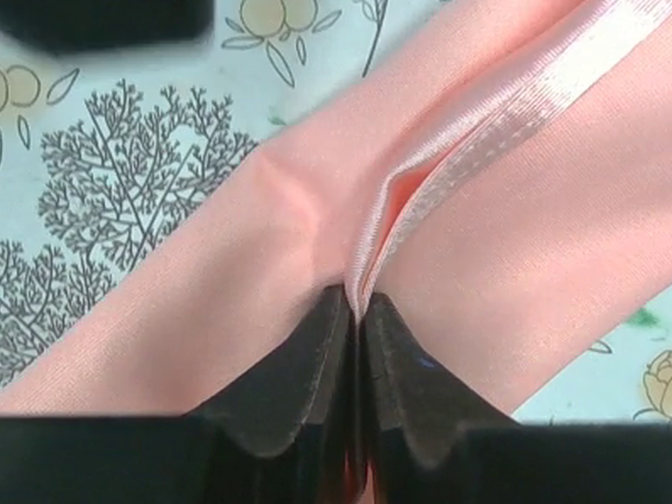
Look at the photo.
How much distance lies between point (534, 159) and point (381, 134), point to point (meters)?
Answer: about 0.035 metres
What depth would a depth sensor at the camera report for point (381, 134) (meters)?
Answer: about 0.141 metres
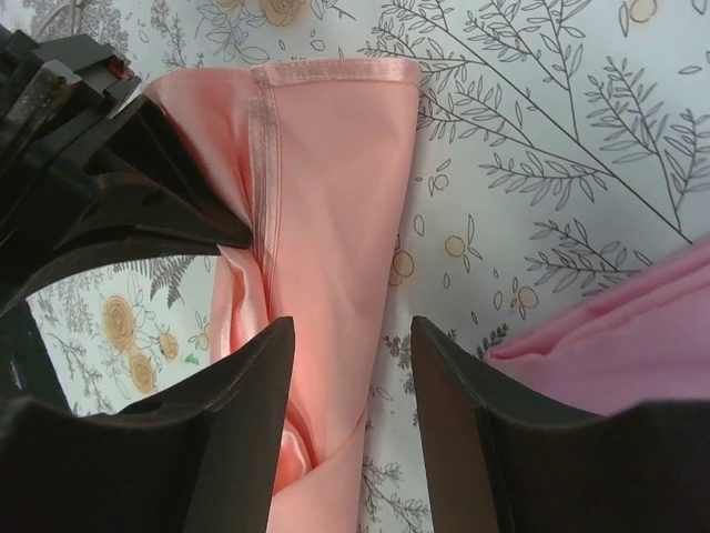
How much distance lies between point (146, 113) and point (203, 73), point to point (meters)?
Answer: about 0.030 metres
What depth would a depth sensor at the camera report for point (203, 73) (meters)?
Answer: about 0.190 metres
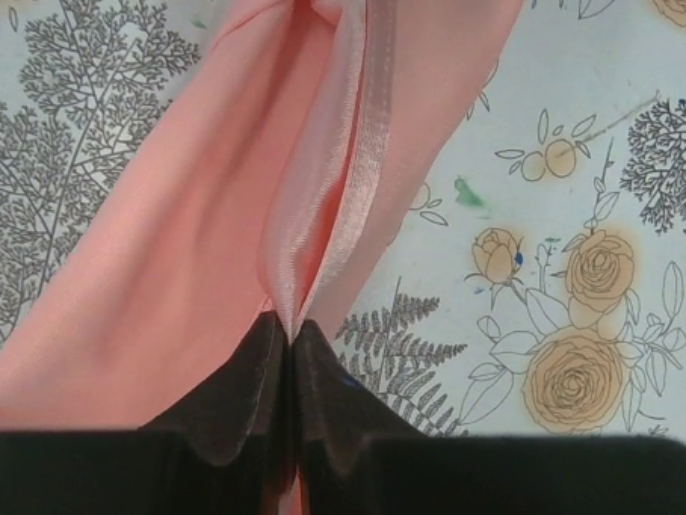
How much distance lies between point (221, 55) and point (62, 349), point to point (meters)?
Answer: about 0.094 metres
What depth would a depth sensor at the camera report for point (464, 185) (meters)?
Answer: about 0.199 metres
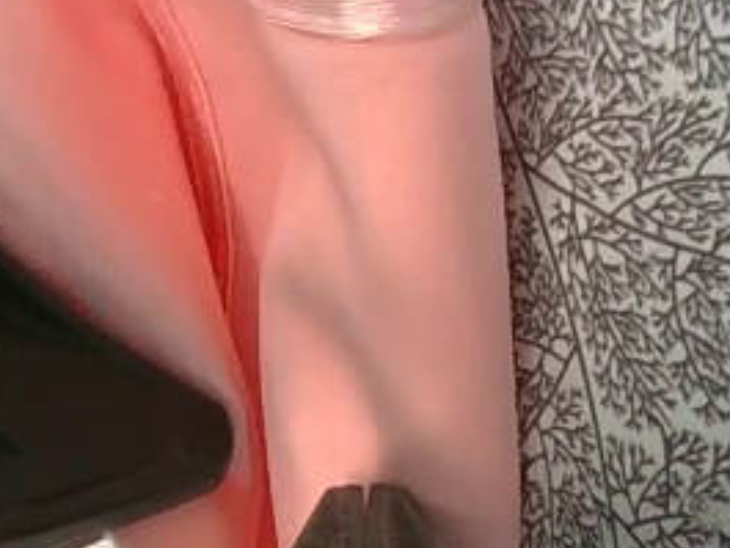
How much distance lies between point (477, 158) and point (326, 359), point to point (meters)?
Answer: about 0.033 metres
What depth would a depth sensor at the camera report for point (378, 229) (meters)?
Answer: about 0.130 metres
